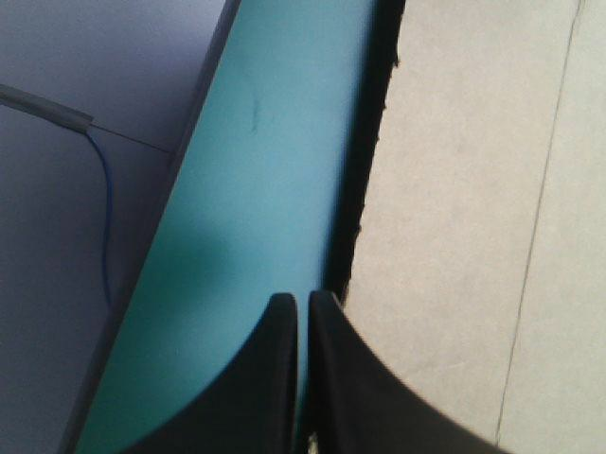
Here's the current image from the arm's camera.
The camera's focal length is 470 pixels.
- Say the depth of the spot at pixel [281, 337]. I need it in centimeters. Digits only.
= 9.2
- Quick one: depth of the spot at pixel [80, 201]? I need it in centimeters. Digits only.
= 16.5
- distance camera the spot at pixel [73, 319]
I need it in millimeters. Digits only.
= 167
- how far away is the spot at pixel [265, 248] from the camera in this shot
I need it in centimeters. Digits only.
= 18.3
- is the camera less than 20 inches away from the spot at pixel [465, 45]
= Yep
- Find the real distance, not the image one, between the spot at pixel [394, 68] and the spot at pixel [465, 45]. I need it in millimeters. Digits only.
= 39
